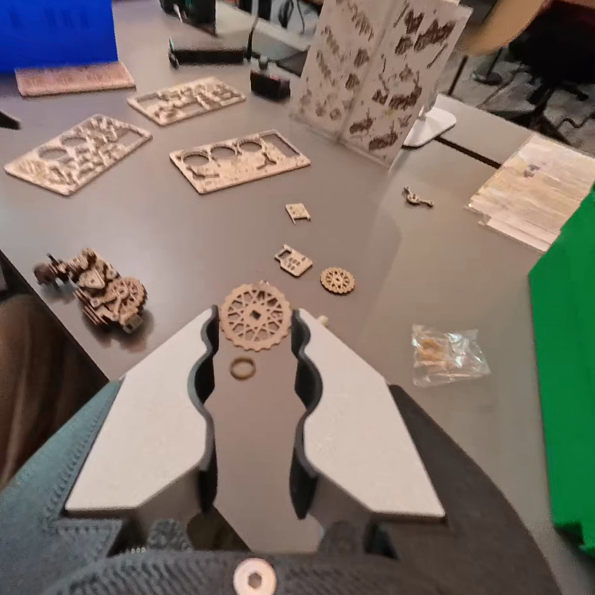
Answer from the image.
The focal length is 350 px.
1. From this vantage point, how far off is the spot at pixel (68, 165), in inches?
16.1 in.
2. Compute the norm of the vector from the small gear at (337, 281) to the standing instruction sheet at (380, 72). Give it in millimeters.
312 mm.
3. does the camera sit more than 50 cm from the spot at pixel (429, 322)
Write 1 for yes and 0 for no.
0
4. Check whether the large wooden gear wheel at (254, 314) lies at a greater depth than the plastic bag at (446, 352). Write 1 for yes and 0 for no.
0
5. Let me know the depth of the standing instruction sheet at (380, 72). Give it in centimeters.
50.1 cm.
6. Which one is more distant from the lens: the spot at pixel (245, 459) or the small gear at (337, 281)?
The small gear at (337, 281).
